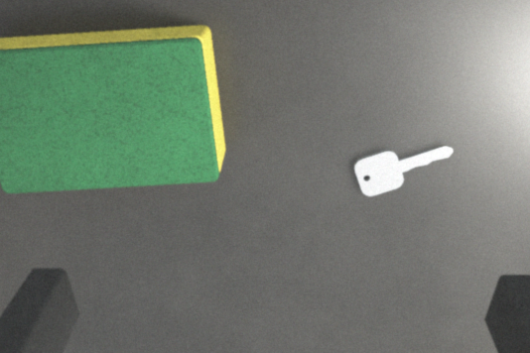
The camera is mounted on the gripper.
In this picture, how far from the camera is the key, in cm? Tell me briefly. That's 26.8 centimeters.
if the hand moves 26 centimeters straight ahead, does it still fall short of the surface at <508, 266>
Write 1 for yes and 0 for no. 0
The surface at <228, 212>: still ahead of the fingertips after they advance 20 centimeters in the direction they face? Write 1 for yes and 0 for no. 0
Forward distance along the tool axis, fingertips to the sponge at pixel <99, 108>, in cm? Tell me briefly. 10.6 centimeters in the pointing direction.
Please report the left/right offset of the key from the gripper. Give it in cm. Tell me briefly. That's 5.6 centimeters right.
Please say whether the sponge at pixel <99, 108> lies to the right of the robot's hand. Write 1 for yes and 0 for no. 0
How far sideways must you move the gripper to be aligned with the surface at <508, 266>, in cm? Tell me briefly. Should be 13.3 centimeters right.
